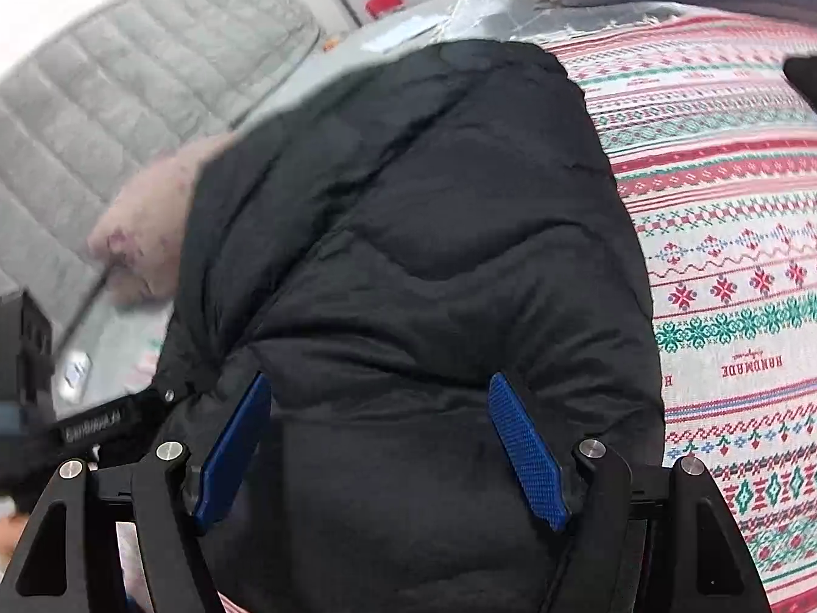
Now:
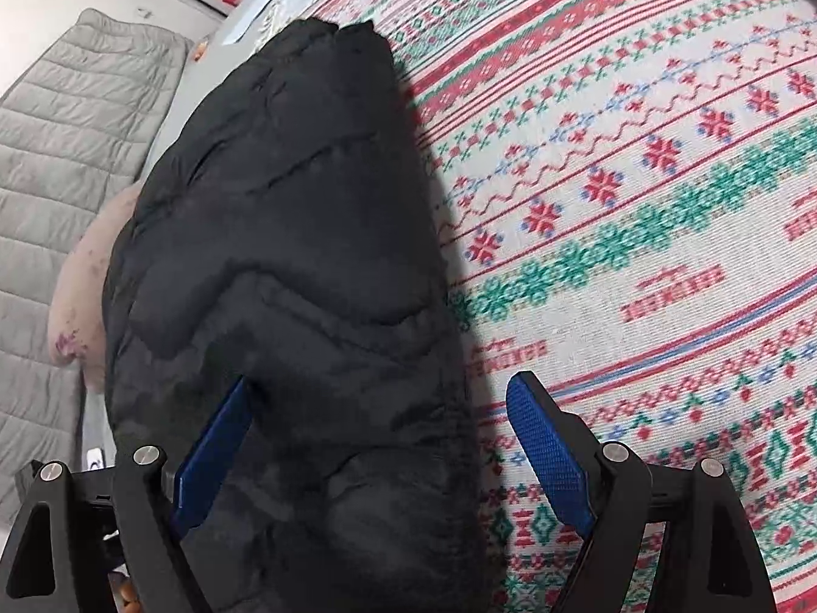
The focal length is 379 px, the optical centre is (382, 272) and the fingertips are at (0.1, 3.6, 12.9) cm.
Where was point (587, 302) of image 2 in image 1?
[702, 358]
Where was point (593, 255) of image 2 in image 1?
[710, 330]
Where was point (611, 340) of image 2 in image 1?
[714, 386]
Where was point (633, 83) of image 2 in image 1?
[754, 231]
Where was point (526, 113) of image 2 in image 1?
[683, 225]
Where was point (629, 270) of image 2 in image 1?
[729, 345]
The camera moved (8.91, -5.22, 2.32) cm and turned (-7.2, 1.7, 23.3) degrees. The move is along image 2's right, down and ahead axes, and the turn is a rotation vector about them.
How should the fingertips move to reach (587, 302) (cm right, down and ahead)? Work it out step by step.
Same point in image 1: (702, 358)
Lens distortion: too large to triangulate
Depth ≈ 12.0 cm
Right of the camera ≈ 7.3 cm
Down from the camera ≈ 1.1 cm
From the fingertips = (right, down, depth) − fingertips = (7.3, 1.1, 12.0) − (0.1, 3.6, 12.9) = (7.2, -2.5, -0.9) cm
Would closing now pinch that exact spot? no
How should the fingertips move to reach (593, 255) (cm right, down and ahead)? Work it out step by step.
Same point in image 1: (710, 330)
Lens distortion: too large to triangulate
Depth ≈ 12.3 cm
Right of the camera ≈ 7.7 cm
Down from the camera ≈ -0.6 cm
From the fingertips = (right, down, depth) − fingertips = (7.7, -0.6, 12.3) − (0.1, 3.6, 12.9) = (7.6, -4.2, -0.6) cm
Would closing now pinch that exact spot? no
